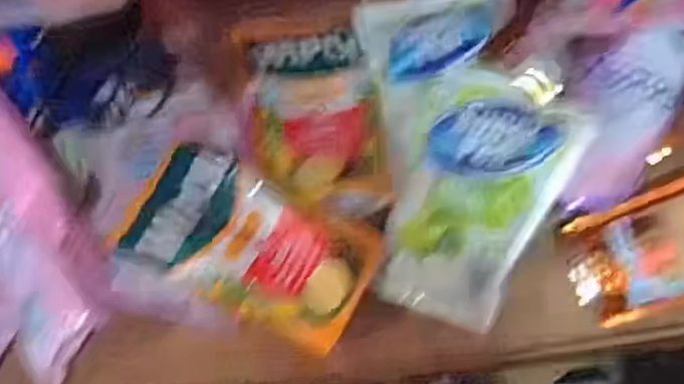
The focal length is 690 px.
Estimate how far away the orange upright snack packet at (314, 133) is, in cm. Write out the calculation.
Edge pixels: (330, 27), (362, 218)
Actual span ≈ 19.5 cm
Apparent span = √((362 − 330)² + (218 − 27)²) = 194 px
Depth = focal length × actual span ÷ apparent span = 690 × 19.5 ÷ 194 = 69.4 cm
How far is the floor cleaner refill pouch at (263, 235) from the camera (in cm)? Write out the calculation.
Edge pixels: (144, 186), (362, 299)
Actual span ≈ 22.2 cm
Apparent span = √((362 − 144)² + (299 − 186)²) = 246 px
Depth = focal length × actual span ÷ apparent span = 690 × 22.2 ÷ 246 = 62.3 cm
